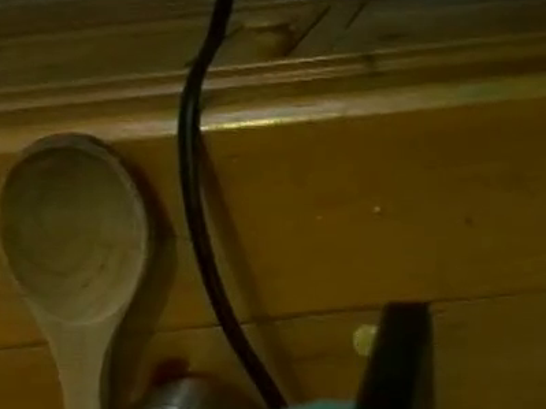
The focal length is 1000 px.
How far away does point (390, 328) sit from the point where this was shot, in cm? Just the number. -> 15
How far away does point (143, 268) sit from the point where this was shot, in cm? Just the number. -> 41
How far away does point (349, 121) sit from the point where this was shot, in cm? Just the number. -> 38
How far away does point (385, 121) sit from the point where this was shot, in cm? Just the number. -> 38
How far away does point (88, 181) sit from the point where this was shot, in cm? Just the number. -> 41
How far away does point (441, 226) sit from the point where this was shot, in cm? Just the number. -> 39
